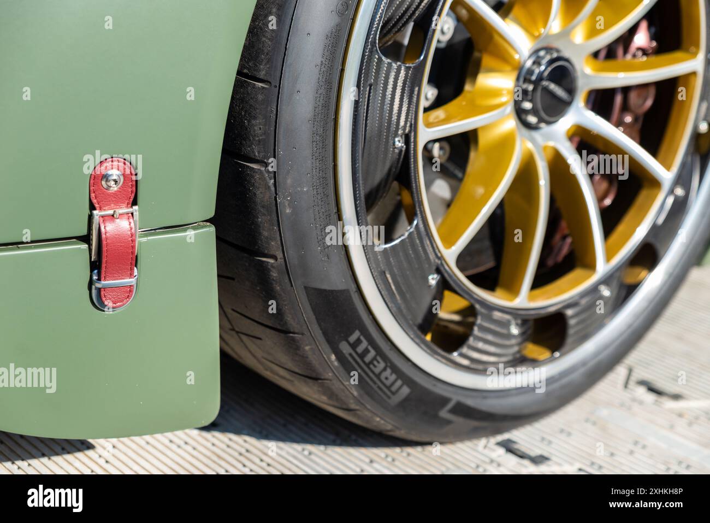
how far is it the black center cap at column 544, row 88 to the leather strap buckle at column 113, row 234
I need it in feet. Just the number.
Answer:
1.6
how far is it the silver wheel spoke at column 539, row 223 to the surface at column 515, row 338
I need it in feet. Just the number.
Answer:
0.4
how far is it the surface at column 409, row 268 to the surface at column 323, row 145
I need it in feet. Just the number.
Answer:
0.6
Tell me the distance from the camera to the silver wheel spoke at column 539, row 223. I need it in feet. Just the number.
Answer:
4.3
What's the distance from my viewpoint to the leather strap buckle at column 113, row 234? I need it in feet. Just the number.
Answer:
3.4
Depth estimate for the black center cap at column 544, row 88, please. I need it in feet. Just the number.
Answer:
4.2
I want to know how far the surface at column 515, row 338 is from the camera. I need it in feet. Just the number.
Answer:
4.4
